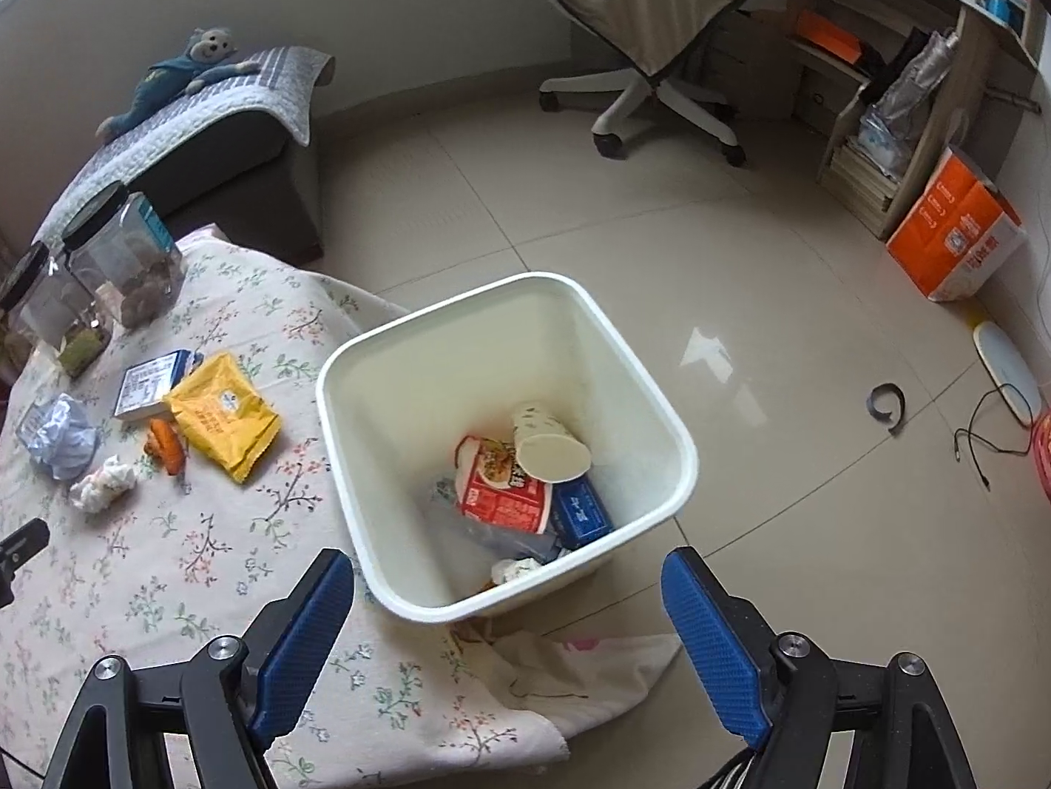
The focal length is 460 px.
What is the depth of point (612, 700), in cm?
37.3
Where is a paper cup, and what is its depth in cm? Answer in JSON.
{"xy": [549, 454], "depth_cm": 44.7}
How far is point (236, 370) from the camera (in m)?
0.33
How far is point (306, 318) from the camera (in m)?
0.37
